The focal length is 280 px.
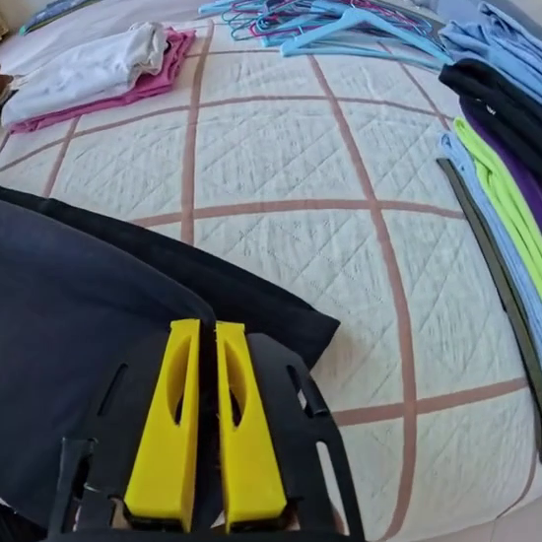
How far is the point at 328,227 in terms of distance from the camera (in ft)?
0.840

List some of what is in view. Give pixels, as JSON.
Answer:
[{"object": "shirt", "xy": [27, 321]}]

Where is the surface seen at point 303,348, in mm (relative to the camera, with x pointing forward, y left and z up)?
(198, -24, -55)

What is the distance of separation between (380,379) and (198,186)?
0.779ft

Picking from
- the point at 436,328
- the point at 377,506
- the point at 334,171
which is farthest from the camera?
the point at 334,171

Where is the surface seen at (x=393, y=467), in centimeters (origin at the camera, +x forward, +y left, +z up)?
(17.2, -10.6, -14.2)

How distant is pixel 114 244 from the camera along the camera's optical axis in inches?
9.02

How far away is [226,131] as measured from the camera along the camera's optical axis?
31.0 cm

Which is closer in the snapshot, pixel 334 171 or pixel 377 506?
pixel 377 506

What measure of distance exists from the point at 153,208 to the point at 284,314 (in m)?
0.162

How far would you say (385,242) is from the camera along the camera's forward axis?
254 mm

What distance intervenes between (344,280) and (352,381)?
8.2 cm

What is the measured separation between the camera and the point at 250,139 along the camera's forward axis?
0.304 m

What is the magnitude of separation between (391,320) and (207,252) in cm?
16.2

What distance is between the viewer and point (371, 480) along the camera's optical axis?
0.548 feet

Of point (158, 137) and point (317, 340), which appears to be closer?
point (317, 340)

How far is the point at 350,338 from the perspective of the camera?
21.2 centimetres

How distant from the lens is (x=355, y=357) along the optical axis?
0.675ft
